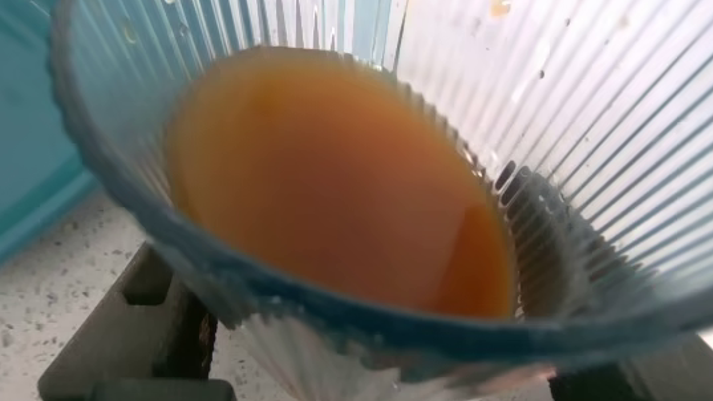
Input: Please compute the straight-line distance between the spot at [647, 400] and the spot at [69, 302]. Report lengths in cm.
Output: 20.4 cm
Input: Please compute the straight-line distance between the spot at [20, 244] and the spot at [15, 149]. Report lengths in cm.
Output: 10.4 cm
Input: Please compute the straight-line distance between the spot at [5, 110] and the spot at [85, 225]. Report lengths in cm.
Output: 6.6 cm
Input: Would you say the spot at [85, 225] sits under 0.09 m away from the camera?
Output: no
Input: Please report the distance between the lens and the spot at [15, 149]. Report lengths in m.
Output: 0.188 m
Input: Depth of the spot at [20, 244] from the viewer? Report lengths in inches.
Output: 4.5 in
